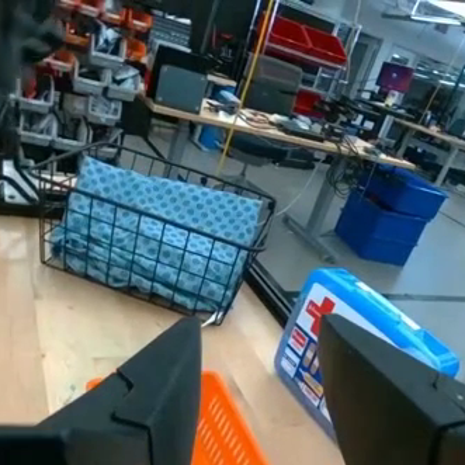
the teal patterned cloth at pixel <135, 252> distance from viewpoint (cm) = 53.7
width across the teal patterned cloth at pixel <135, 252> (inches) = 8.7
